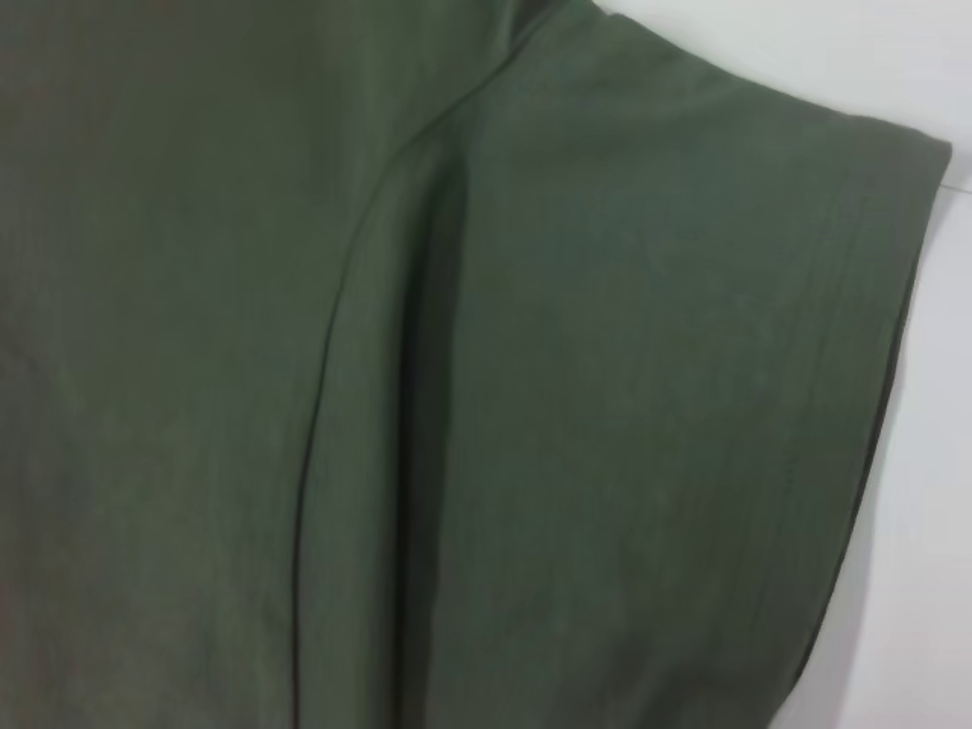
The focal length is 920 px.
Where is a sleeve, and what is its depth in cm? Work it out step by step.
Position in the image: (653, 368)
Edges: (418, 344), (868, 458)
Span in pixels = sqrt((868 - 418)**2 + (458 - 344)**2) = 464 px
Real span ~ 10.6 cm
Depth = focal length * real span / span in pixels = 920 * 10.6 / 464 = 21.0 cm
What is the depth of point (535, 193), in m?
0.226
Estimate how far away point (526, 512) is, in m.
0.212
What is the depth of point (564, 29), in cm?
22.8
